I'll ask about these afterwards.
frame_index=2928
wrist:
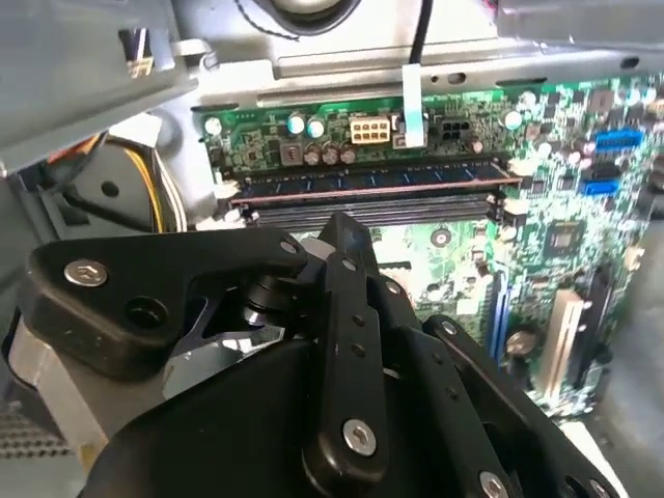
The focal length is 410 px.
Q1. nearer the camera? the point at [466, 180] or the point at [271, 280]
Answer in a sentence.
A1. Between the point at [466, 180] and the point at [271, 280], the one more in the foreground is the point at [271, 280].

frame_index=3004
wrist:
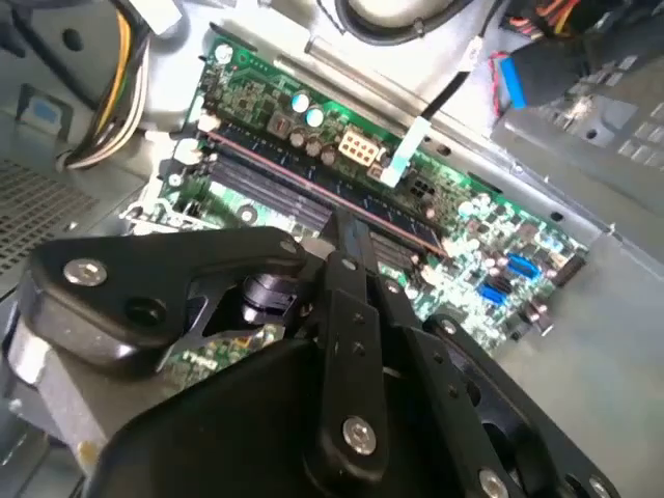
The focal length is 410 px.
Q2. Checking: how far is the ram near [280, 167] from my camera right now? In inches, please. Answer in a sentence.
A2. Looking through the camera, the ram near [280, 167] is about 7.7 inches away.

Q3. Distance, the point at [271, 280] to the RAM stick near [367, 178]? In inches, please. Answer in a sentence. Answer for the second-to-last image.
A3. The distance of the point at [271, 280] from the RAM stick near [367, 178] is about 4.3 inches.

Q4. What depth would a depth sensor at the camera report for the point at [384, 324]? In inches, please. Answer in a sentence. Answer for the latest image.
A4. The distance from the camera to the point at [384, 324] is 4.2 inches.

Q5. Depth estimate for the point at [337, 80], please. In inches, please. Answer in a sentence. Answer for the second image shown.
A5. From the lens, the point at [337, 80] is about 8.4 inches away.

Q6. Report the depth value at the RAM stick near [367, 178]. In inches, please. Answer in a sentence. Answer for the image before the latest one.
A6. The distance between the camera and the RAM stick near [367, 178] comes out to 7.8 inches.

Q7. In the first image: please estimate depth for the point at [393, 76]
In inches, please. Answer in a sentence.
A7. Measured from the camera, the point at [393, 76] is 8.2 inches away.

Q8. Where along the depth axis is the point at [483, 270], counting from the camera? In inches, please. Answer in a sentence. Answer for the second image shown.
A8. The distance between the camera and the point at [483, 270] comes out to 10.1 inches.

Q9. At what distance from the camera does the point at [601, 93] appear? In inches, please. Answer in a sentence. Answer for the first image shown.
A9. The depth of the point at [601, 93] is 7.8 inches.

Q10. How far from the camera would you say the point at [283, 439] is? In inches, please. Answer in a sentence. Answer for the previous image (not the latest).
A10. The estimated depth of the point at [283, 439] from the camera is 2.6 inches.

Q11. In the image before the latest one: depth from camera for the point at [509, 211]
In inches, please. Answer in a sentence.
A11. From the lens, the point at [509, 211] is about 8.4 inches away.

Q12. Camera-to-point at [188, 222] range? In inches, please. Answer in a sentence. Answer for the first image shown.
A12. Looking through the camera, the point at [188, 222] is about 9.5 inches away.

